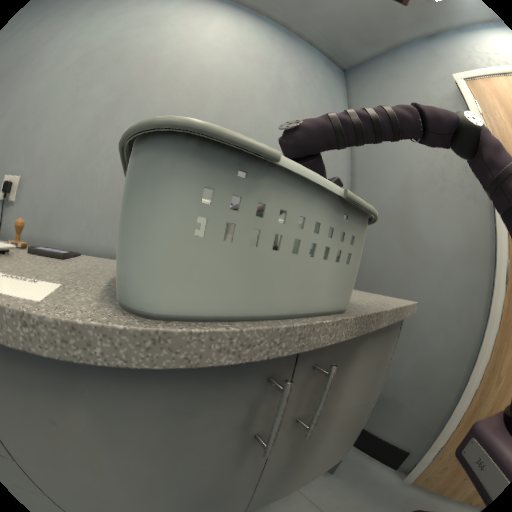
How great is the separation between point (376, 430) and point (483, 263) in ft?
3.070

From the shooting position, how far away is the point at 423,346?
0.619 meters

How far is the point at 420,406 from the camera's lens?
52.8 centimetres

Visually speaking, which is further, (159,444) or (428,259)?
(428,259)

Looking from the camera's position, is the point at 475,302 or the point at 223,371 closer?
the point at 223,371

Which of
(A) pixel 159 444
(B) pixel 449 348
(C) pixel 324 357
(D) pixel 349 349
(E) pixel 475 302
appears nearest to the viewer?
(A) pixel 159 444

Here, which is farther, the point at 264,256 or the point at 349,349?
the point at 349,349

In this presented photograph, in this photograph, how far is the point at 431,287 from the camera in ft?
2.117

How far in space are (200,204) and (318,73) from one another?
1.484m

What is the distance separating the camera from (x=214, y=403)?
0.211 m

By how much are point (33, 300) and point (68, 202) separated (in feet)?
1.762

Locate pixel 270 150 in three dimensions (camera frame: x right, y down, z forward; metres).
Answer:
(0.012, -0.091, 0.160)

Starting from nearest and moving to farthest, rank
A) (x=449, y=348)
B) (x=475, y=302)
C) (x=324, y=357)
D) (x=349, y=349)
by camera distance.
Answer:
1. (x=324, y=357)
2. (x=349, y=349)
3. (x=475, y=302)
4. (x=449, y=348)

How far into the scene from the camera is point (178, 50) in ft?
1.693

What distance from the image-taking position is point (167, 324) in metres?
0.154

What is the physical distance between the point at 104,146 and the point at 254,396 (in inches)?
29.95

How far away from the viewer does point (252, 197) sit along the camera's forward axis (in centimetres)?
17.7

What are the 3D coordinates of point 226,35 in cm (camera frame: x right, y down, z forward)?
(-15.1, -112.9, 60.6)

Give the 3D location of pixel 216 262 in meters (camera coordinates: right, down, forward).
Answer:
(-0.033, 0.005, 0.171)

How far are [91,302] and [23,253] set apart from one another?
0.365 m

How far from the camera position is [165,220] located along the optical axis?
0.145 meters

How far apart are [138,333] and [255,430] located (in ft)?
0.879

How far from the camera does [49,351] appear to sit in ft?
0.295
